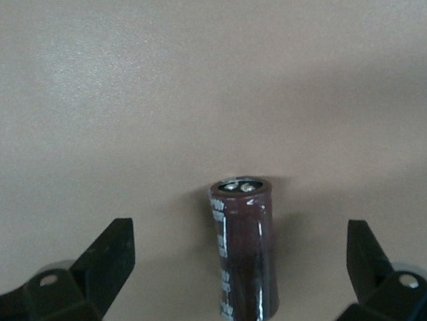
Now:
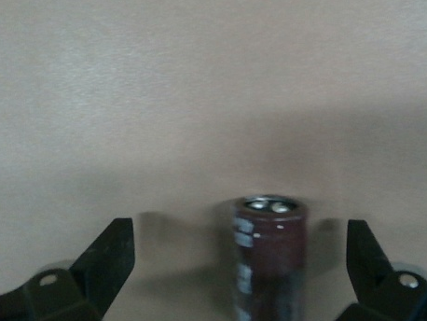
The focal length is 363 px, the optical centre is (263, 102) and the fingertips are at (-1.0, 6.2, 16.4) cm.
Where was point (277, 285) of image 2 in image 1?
[252, 264]
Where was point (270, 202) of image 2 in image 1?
[241, 182]
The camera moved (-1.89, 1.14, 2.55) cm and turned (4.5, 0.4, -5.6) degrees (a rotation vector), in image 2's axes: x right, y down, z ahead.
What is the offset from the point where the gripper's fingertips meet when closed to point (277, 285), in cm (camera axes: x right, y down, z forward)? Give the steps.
Same point in image 1: (252, 264)
Lens distortion: small
Corrected for the turn = (252, 264) rotated by (-4.5, -0.4, 5.6) degrees = (231, 297)
Shift in x = 231 − 277 = -46 px
Pixels from centre = 231 − 263 = -32 px
Depth = (focal length × move right − pixels from centre × move ahead) ÷ shift = (363 × (-1.89) − (-32) × 2.55) ÷ (-46) = (-686.07 − (-81.6)) ÷ (-46) = -604.47 ÷ (-46) = 13.1 cm
Right of the camera = (x − centre x) × depth ÷ focal length = (277 − 263) × 13.1 ÷ 363 = 0.5 cm
Down from the camera = (y − centre y) × depth ÷ focal length = (285 − 102) × 13.1 ÷ 363 = 6.6 cm
Offset = (right, down, depth) − fingertips = (0.5, 6.6, 13.1) − (-1.0, 6.2, 16.4) = (1.5, 0.4, -3.3) cm
Is that point where the fingertips would close? maybe
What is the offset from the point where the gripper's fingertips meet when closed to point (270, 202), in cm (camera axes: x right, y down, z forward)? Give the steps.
Same point in image 1: (241, 182)
Lens distortion: small
Corrected for the turn = (241, 182) rotated by (-4.5, -0.4, 5.6) degrees = (229, 210)
Shift in x = 229 − 270 = -41 px
Pixels from centre = 229 − 263 = -34 px
Depth = (focal length × move right − pixels from centre × move ahead) ÷ shift = (363 × (-1.89) − (-34) × 2.55) ÷ (-41) = (-686.07 − (-86.7)) ÷ (-41) = -599.37 ÷ (-41) = 14.6 cm
Right of the camera = (x − centre x) × depth ÷ focal length = (270 − 263) × 14.6 ÷ 363 = 0.3 cm
Down from the camera = (y − centre y) × depth ÷ focal length = (202 − 102) × 14.6 ÷ 363 = 4.0 cm
Offset = (right, down, depth) − fingertips = (0.3, 4.0, 14.6) − (-1.0, 6.2, 16.4) = (1.3, -2.2, -1.8) cm
Is that point where the fingertips would close? no
